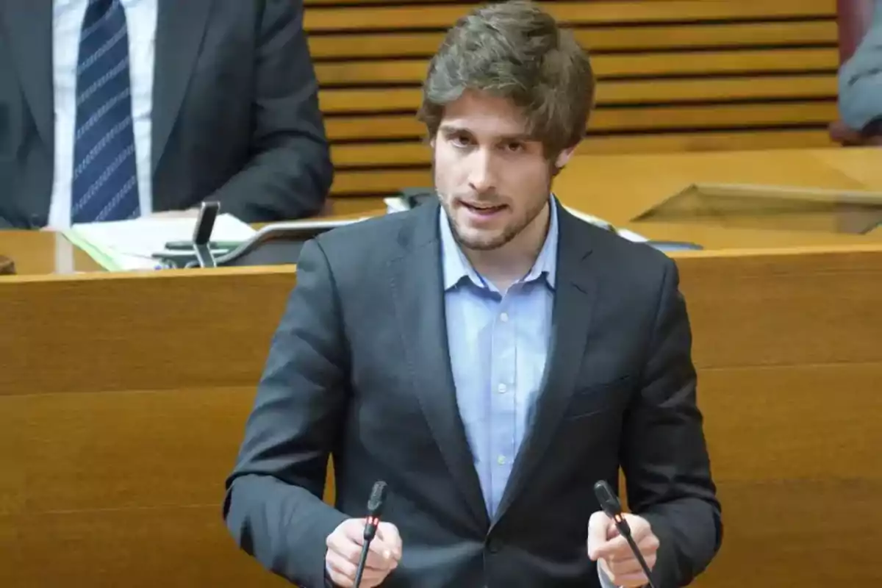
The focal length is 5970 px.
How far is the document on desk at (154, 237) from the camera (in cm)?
797.0
